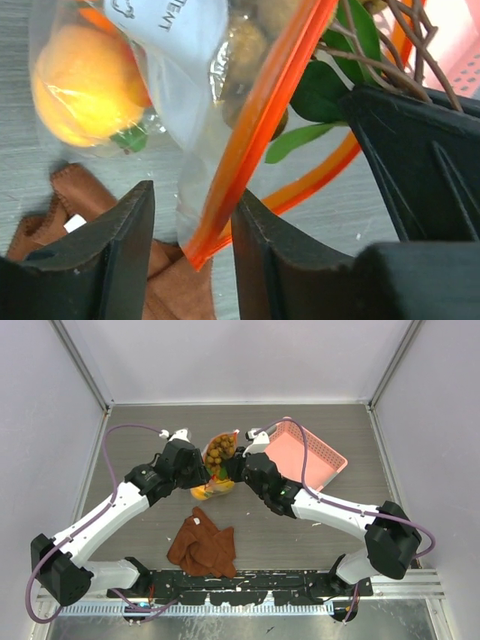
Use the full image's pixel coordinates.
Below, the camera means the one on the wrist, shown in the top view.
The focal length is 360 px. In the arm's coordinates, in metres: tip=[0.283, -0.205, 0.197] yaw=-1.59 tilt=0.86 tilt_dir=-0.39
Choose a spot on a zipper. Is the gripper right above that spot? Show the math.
Zipper: pixel (286, 67)
Spot straight below the gripper: (190, 190)
Offset right in the picture ≈ 0.015 m
Offset up in the picture ≈ 0.046 m
Picture right, in the arm's axes = (cos(yaw), sin(yaw)) = (cos(-1.59), sin(-1.59)) = (-0.019, -1.000)
Picture up, in the arm's axes = (-sin(yaw), cos(yaw)) = (1.000, -0.019)
Move = offset right · picture right + offset up · picture up = 0.015 · (-0.019, -1.000) + 0.046 · (1.000, -0.019) = (0.046, -0.016) m
Goal = tip + move = (0.283, -0.205) + (0.046, -0.016) = (0.329, -0.221) m
Length of the move = √(0.046² + (-0.016)²) = 0.049 m
Lined up (within 0.02 m)? 0.049 ≥ 0.02, so no
